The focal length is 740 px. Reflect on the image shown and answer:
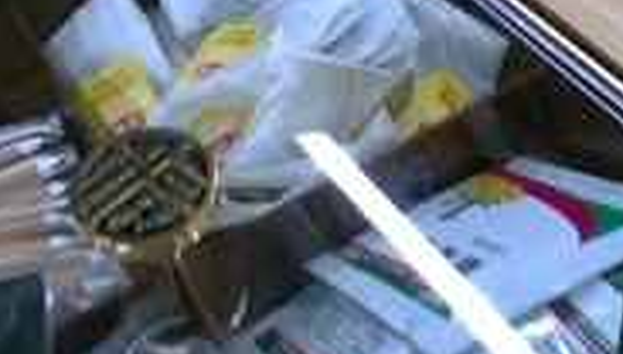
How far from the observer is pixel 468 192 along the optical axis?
0.22 meters

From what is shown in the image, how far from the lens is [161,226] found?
151 millimetres

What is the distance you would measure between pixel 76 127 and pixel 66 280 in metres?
0.06

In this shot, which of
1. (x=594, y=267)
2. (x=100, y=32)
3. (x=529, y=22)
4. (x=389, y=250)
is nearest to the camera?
(x=594, y=267)

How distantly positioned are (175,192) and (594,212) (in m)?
0.11

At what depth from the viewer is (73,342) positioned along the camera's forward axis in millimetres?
169

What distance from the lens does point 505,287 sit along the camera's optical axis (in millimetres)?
175

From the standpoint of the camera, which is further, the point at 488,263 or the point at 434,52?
the point at 434,52

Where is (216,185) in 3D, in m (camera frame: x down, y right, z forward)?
(0.002, -0.020, 0.156)

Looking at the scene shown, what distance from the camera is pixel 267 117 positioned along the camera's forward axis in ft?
0.72

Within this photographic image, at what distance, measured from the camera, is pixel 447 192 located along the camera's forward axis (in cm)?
22.5

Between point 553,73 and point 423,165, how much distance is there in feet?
0.15

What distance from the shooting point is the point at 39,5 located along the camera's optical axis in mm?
252

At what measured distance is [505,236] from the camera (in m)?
0.19

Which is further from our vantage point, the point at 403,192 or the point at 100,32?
the point at 100,32

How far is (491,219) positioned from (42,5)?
0.537 ft

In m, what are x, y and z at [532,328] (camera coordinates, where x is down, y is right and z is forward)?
(0.035, 0.050, 0.168)

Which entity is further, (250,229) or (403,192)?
(403,192)

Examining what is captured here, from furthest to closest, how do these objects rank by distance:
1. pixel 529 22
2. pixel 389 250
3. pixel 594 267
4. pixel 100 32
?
1. pixel 100 32
2. pixel 529 22
3. pixel 389 250
4. pixel 594 267

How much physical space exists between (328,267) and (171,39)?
0.11m

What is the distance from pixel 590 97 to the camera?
210 mm

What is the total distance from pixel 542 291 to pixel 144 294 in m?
0.09

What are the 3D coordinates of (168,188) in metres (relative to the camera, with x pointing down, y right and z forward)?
(0.003, -0.030, 0.157)
